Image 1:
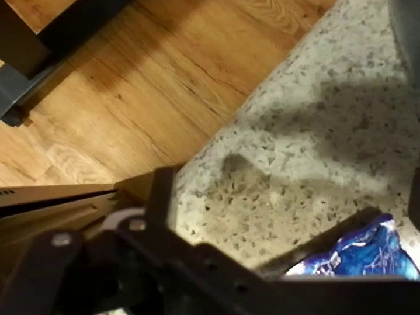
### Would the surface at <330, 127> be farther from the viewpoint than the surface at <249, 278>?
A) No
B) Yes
B)

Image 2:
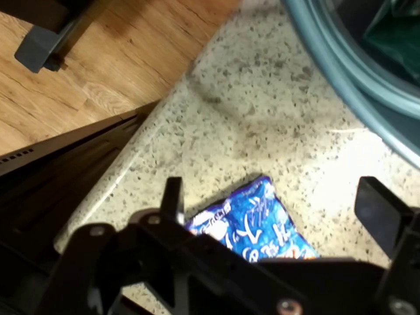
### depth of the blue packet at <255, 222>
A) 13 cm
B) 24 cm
B)

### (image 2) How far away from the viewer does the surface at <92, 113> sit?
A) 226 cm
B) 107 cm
B)

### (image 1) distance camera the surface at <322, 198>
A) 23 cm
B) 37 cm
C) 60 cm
A)

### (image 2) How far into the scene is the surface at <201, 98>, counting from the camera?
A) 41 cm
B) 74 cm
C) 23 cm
C)

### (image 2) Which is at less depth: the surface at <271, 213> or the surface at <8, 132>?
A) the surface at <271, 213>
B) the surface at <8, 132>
A)

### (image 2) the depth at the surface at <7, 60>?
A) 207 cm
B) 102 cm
B)

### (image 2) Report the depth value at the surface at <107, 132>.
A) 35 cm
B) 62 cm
B)

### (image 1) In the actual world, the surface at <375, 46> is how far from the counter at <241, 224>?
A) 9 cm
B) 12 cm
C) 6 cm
B)

